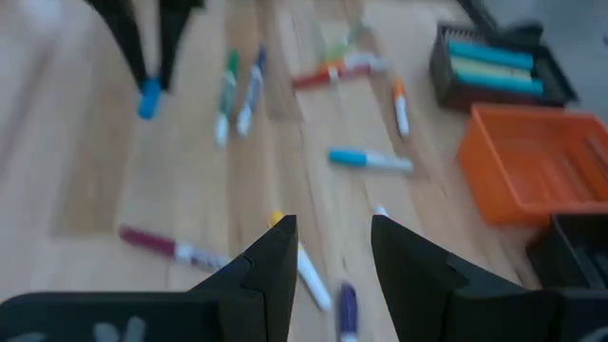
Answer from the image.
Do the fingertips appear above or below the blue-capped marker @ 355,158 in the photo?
Below.
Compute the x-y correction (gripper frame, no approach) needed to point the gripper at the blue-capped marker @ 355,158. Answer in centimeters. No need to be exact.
Right 4cm and down 4cm.
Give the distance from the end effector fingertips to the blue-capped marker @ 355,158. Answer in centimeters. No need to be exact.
20cm.
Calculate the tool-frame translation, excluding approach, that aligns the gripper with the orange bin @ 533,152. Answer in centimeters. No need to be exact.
Right 26cm and down 5cm.
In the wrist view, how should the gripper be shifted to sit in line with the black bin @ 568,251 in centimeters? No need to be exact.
Right 19cm and down 8cm.
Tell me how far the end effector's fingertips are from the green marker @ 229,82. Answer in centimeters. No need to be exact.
27cm.
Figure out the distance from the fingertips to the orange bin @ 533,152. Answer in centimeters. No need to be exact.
36cm.
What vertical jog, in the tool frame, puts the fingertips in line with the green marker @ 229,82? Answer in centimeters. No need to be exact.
Up 3cm.
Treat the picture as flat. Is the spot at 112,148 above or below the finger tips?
Above.
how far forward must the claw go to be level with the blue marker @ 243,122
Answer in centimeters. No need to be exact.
21cm.
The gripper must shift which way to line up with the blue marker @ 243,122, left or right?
Left.
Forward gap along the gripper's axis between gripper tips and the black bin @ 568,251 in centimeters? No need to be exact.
10cm.
